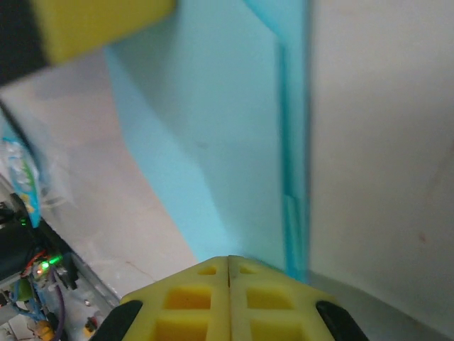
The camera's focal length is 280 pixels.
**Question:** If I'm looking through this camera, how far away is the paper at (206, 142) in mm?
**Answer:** About 97 mm from the camera.

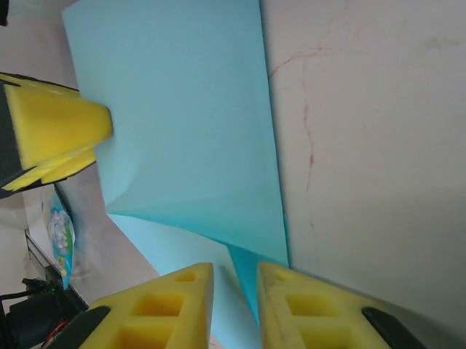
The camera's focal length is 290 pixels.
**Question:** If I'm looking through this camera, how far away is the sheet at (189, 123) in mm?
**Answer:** About 119 mm from the camera.

